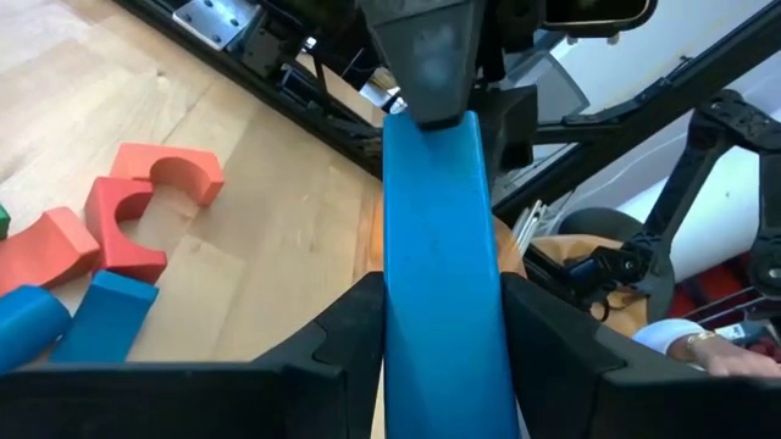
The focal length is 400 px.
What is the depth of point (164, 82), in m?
0.344
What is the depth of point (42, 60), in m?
0.277
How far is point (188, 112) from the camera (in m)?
0.342
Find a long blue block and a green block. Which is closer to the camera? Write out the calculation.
Long blue block: pixel (448, 384), depth ≈ 9.2 cm
Green block: pixel (4, 214), depth ≈ 18.3 cm
Compare the depths: 9.2 < 18.3
Answer: long blue block
